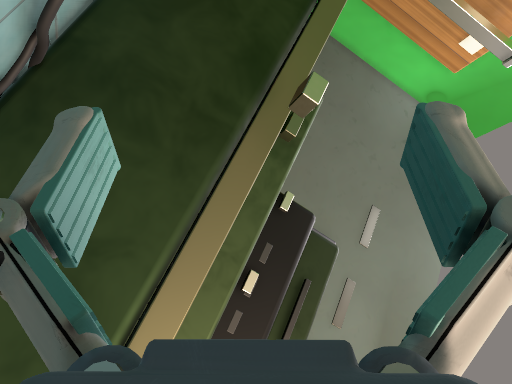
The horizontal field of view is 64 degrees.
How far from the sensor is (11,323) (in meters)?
0.336

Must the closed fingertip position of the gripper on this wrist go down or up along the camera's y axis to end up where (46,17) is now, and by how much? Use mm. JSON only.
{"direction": "up", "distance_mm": 128}

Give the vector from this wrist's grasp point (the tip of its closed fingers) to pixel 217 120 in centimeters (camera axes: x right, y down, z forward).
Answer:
(-4.4, -6.2, 33.1)

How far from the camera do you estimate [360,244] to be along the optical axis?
75.91 inches

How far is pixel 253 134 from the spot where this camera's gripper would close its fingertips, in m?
0.344

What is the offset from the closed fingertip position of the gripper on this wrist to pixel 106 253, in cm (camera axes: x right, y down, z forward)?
(-13.9, 7.6, 24.5)

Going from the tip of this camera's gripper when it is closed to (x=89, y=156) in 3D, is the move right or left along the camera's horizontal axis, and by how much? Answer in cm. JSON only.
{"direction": "left", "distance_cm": 4.9}

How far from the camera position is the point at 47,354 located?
8.0cm

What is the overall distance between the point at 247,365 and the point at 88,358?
29 millimetres

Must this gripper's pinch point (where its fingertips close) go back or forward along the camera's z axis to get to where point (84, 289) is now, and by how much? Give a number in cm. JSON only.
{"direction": "forward", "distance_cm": 22.9}

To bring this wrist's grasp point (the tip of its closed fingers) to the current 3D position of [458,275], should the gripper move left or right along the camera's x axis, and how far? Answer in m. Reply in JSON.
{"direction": "right", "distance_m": 0.039}

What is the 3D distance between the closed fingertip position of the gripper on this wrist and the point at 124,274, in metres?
0.290

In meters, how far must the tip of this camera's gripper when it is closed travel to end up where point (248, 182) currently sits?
0.321

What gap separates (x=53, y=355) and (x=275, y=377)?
0.048 metres

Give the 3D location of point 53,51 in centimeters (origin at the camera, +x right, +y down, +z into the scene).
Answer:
(-20.5, -14.2, 41.6)

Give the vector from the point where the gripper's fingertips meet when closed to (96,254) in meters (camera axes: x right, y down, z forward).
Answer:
(-0.146, 0.076, 0.241)

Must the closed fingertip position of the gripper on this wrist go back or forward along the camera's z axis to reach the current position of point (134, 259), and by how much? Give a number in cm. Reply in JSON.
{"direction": "forward", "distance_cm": 25.3}

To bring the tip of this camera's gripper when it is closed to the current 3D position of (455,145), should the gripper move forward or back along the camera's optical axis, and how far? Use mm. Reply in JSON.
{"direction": "back", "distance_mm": 27}

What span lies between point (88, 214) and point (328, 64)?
2.212 meters

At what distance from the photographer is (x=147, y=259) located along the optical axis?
0.393 metres
